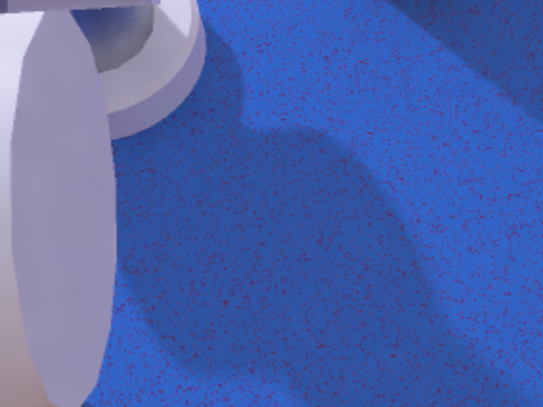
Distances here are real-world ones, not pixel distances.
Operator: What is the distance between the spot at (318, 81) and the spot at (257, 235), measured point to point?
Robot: 10.5 centimetres
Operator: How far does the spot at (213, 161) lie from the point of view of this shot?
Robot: 70.0 centimetres
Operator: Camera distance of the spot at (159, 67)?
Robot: 69.3 centimetres
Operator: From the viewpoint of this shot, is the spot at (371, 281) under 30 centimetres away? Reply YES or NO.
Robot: NO
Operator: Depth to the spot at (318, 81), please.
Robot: 71.9 centimetres
